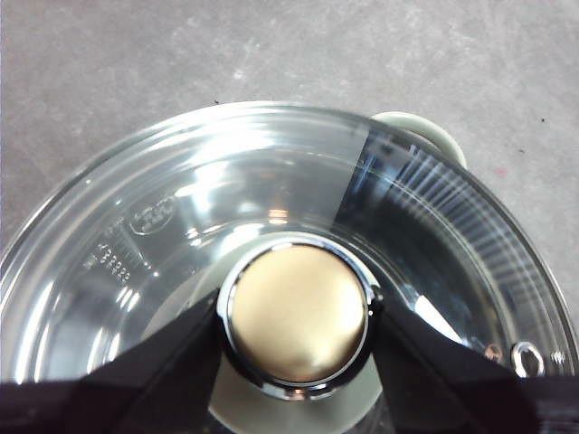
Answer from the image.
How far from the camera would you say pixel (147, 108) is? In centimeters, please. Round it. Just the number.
38

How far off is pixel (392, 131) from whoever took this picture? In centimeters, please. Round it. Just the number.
22

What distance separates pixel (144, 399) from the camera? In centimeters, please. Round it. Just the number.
8

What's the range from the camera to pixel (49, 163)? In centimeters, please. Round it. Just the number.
34

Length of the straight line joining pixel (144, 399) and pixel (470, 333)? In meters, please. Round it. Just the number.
0.17

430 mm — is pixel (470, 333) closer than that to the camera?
yep

